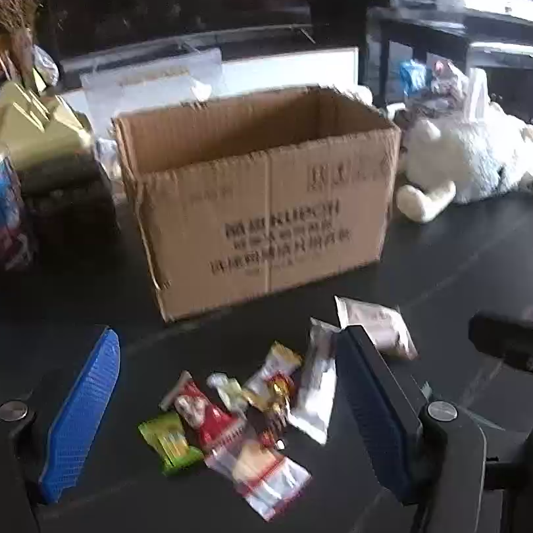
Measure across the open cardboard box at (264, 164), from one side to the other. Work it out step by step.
True span ~ 21.1 cm
Opposite edges: (248, 92), (292, 289)
Span in pixels = sqrt((292 - 248)**2 + (289 - 92)**2) = 202 px
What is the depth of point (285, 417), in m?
0.26
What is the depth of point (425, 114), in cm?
61.4
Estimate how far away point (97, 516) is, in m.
0.21
